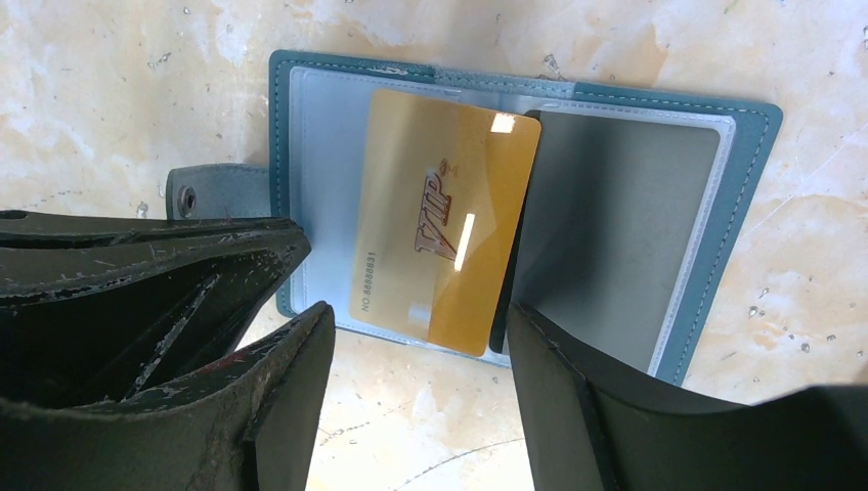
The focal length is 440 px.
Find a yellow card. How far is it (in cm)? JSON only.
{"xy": [450, 150], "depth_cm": 13.7}
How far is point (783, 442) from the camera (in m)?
0.040
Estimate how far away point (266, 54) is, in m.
0.154
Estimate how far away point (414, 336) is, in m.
0.160
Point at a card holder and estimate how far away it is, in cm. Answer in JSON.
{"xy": [323, 87], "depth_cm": 15.0}
